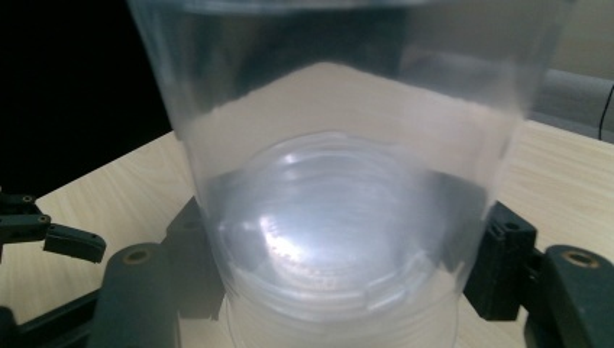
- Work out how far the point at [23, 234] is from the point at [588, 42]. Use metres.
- Approx. 1.669 m
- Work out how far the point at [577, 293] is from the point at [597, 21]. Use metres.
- Approx. 1.576 m
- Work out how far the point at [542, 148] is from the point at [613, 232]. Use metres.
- Approx. 0.110 m
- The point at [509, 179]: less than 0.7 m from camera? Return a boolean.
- True
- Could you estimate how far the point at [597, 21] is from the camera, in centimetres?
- Approx. 113.2 cm
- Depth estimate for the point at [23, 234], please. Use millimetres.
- Approx. 220 mm
